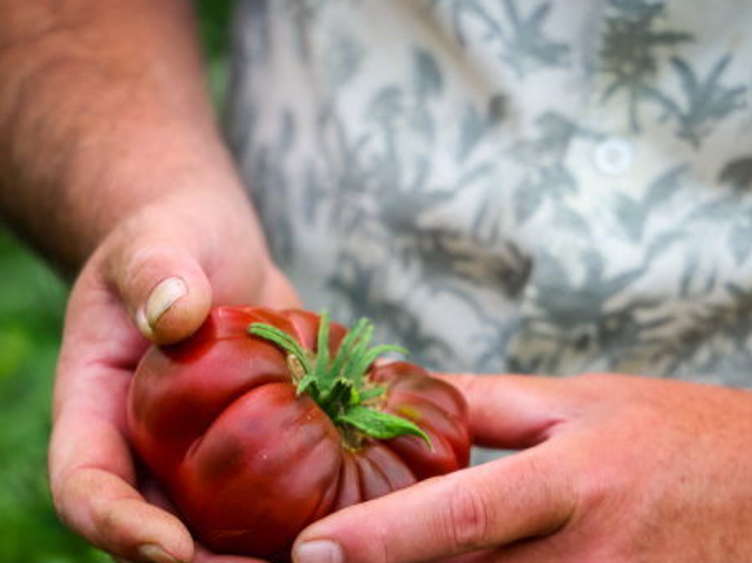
Prompt: please estimate depth for the tomato at column 285, row 426
In centimetres, please. Number only.
Response: 35.8

Prompt: What size is the tomato stem at column 343, row 378 along its longest edge in centimetres? Number only.
Response: 6.7

Prompt: Compute the depth of the tomato stem at column 343, row 378 in camera coordinates. In centimetres, please. Number only.
Response: 37.1

